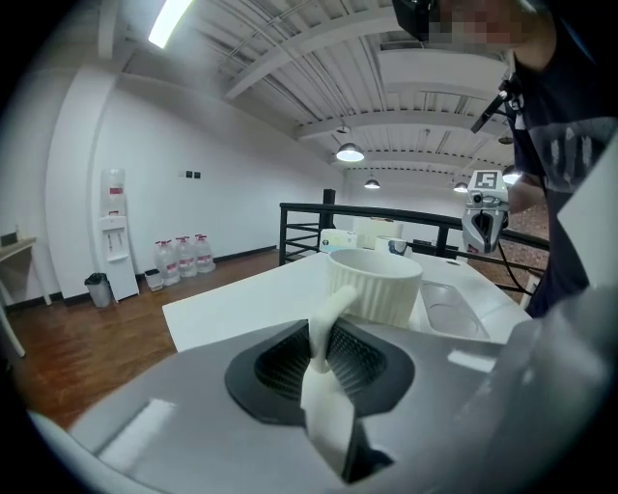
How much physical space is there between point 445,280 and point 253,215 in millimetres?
2528

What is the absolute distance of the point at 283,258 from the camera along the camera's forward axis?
1455 mm

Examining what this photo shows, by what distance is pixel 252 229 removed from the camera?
2395 millimetres

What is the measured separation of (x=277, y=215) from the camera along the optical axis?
2.79m

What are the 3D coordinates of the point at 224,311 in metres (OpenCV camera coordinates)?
(-0.107, 0.080, 0.155)

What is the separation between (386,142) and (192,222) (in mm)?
4095

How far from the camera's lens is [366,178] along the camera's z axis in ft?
14.47

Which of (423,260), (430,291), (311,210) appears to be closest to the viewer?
(430,291)

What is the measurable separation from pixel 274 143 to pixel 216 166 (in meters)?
1.19

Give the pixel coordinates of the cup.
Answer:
[376,285]

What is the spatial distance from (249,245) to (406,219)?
2.31 metres

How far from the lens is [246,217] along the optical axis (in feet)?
7.42

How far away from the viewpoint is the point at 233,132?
168.8 cm

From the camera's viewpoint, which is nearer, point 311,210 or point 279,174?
point 311,210

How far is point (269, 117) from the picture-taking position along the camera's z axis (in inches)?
80.57

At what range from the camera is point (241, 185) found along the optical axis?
2064 mm

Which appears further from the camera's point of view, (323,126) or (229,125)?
(323,126)

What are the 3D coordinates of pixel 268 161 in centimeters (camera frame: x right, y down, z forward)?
(-76.6, -150.9, 233.0)
